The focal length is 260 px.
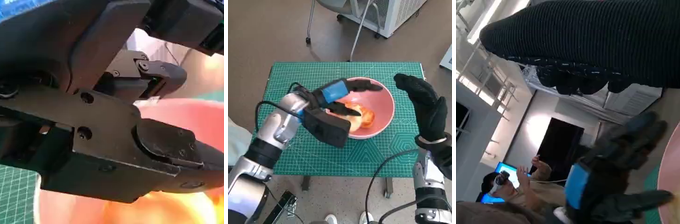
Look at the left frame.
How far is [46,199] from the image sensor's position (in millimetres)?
177

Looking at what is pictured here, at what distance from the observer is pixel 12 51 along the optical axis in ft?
0.187

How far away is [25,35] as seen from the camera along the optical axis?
56 millimetres

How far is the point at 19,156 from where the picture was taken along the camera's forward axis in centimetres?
7.1

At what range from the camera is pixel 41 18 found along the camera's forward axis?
0.182 ft

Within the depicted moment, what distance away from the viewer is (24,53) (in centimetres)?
5.9

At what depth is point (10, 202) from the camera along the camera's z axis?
12.12 inches

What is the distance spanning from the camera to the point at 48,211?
174 millimetres
